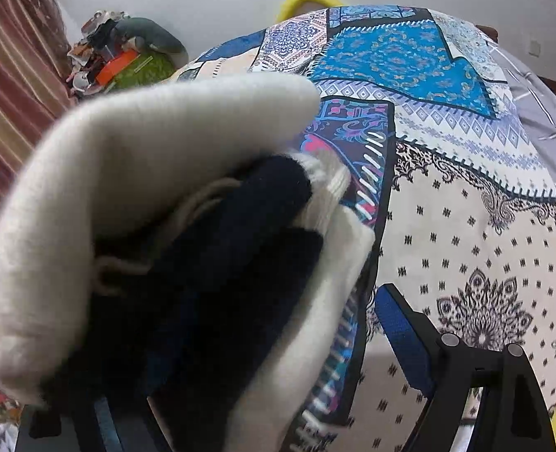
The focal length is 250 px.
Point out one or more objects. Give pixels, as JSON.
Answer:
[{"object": "striped curtain", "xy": [8, 72]}]

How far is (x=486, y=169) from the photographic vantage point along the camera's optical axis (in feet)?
0.580

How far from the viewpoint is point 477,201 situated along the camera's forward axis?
0.157 metres

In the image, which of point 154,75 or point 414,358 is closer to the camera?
point 414,358

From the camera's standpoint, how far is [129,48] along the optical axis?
3.595 feet

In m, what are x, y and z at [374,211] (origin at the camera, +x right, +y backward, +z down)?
(0.066, -0.165, -0.010)

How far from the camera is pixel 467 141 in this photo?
0.202 meters

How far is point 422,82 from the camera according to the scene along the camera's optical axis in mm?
263

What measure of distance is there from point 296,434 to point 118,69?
1.711 metres

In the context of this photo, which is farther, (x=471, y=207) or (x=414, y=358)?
(x=471, y=207)

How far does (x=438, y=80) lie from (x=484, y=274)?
276mm

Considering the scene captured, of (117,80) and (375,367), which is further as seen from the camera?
(117,80)

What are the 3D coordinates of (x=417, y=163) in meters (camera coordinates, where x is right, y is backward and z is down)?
(0.106, -0.171, -0.048)

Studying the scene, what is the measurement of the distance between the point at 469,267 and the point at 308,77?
0.291 meters

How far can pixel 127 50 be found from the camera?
1100mm

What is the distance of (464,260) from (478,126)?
17.6 centimetres

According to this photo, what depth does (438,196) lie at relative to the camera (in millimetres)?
163

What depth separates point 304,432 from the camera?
0.096 m
